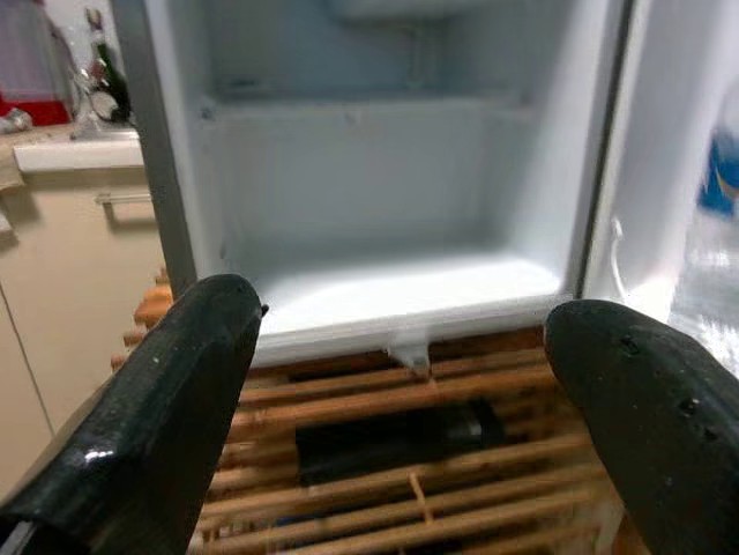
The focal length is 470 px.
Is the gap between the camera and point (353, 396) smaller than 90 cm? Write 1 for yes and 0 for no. 1
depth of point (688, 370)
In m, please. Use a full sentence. The camera is separated from point (688, 370) by 0.066 m.
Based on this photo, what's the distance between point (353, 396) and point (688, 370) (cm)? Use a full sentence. The estimated distance from point (688, 370) to point (353, 396) is 37.3 cm.
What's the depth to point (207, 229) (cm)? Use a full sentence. Measured from the camera, point (207, 229) is 40.8 cm away.
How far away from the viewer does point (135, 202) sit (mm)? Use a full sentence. Measured from the camera, point (135, 202) is 771 mm away.
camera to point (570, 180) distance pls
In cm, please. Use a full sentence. Point (570, 180) appears at a camera distance of 45.6 cm.
